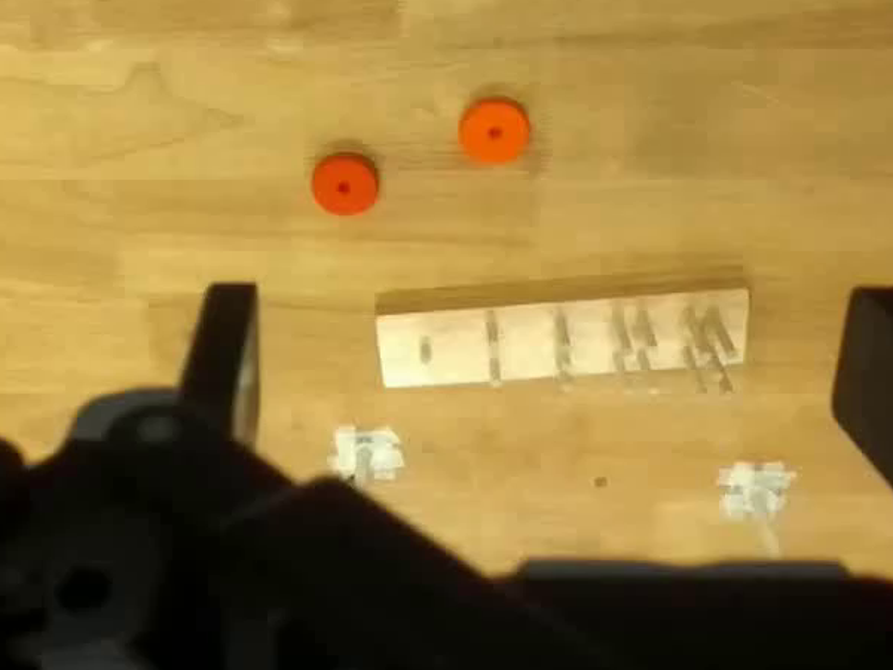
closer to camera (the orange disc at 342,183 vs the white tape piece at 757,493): orange disc
